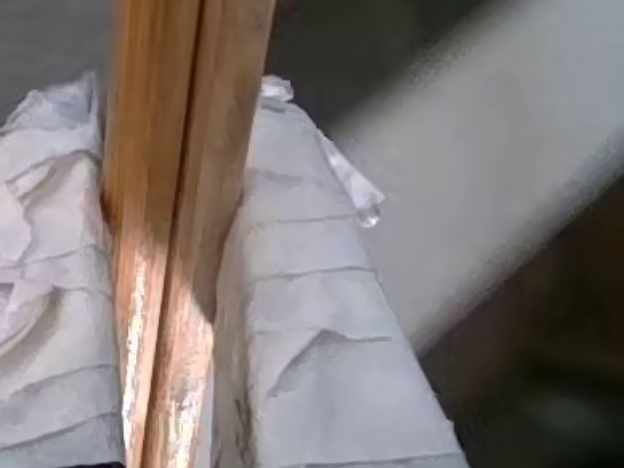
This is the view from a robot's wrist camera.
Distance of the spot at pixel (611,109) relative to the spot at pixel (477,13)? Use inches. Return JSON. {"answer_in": 4.0}
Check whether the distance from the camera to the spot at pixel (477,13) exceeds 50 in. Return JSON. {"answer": false}
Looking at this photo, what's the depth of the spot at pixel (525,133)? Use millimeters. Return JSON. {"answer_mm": 562}
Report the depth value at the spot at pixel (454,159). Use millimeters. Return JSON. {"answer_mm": 529}
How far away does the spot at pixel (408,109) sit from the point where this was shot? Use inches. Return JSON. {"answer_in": 20.0}
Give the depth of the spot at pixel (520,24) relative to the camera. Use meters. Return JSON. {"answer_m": 0.554}
